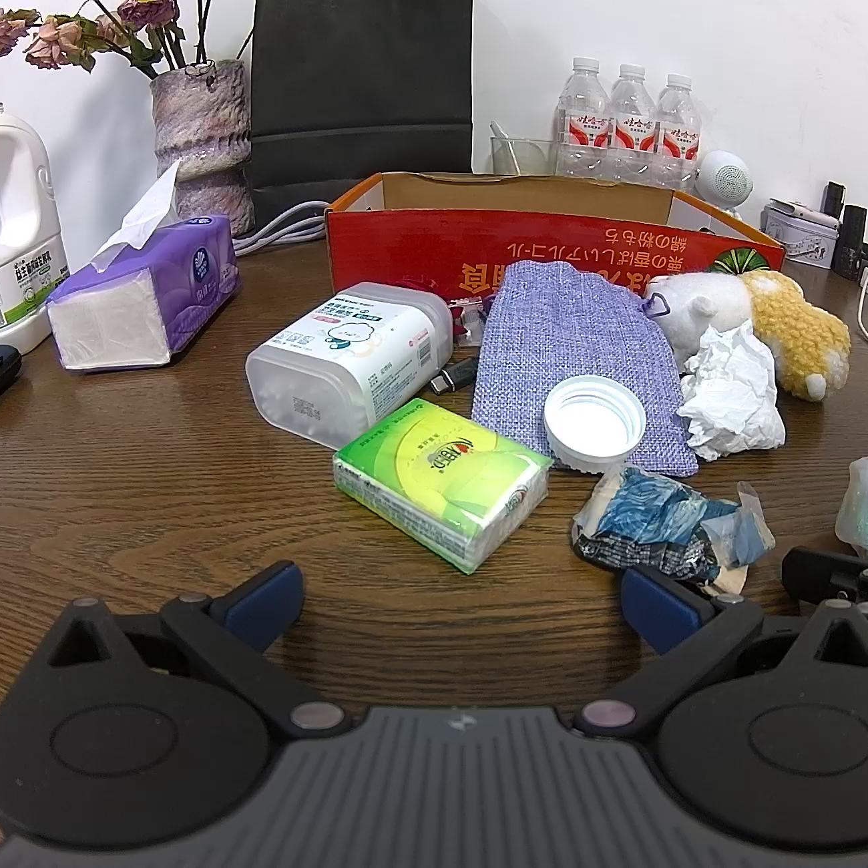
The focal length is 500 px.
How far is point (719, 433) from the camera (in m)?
0.19
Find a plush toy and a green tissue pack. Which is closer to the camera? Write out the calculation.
Plush toy: at (794, 327), depth ≈ 23.4 cm
Green tissue pack: at (443, 489), depth ≈ 16.2 cm
Compare the depths: 16.2 < 23.4
Answer: green tissue pack
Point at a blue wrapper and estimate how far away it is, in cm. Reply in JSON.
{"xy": [667, 527], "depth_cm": 15.1}
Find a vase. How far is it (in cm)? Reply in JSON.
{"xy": [203, 133], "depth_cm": 43.3}
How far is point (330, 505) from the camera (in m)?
0.18
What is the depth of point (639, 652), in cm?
13.6
